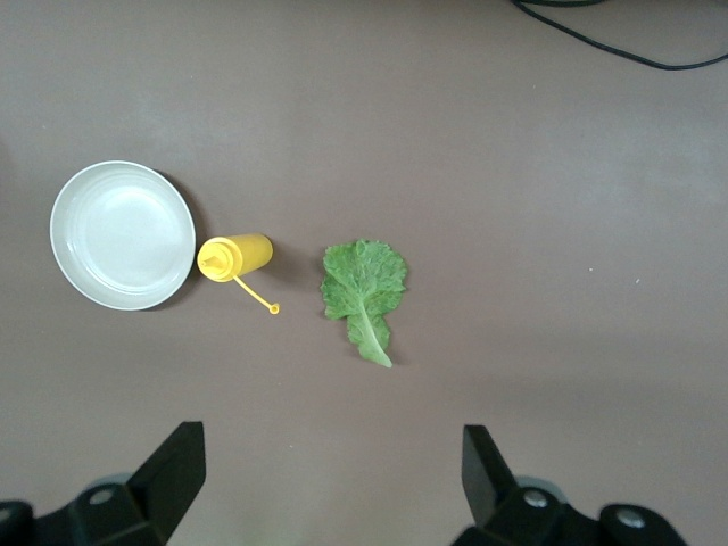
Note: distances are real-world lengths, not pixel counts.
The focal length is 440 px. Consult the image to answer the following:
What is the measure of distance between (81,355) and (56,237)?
0.579ft

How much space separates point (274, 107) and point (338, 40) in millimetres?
117

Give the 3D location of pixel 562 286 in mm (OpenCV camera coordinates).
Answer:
(265, 15, 596)

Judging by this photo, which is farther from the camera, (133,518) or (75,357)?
(75,357)

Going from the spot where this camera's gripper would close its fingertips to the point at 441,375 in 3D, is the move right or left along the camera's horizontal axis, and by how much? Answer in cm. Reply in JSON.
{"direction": "right", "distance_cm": 11.7}

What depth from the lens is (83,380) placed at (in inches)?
25.36

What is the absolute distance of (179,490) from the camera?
0.424 ft

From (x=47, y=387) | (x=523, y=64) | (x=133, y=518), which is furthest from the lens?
(x=47, y=387)

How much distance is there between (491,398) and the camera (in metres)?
0.624

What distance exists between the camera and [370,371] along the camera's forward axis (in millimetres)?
626

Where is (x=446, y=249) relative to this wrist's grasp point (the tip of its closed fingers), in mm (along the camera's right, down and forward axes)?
(118, -94, 431)

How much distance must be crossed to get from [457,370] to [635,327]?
0.250m

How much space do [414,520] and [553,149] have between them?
56.6 centimetres

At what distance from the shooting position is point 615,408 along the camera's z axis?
61.9cm

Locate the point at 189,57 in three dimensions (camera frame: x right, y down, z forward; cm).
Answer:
(-23.1, -28.4, 56.9)

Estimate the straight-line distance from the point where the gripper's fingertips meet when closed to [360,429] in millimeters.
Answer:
503

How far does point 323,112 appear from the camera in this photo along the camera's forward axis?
1.881 feet

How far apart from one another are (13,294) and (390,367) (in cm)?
55.3

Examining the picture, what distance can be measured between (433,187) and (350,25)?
0.230 metres

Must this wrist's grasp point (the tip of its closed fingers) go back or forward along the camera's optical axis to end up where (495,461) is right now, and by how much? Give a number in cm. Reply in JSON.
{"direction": "back", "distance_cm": 4.1}

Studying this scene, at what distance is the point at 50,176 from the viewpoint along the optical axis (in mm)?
600

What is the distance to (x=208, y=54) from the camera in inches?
22.34

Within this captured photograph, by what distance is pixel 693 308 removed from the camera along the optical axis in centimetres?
59.3

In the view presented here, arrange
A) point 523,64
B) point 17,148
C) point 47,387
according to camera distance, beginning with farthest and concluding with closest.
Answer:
1. point 47,387
2. point 17,148
3. point 523,64

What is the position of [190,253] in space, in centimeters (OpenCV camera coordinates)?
(-23.8, -3.0, 59.2)

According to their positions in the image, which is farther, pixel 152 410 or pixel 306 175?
pixel 152 410

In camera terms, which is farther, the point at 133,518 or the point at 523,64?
the point at 523,64
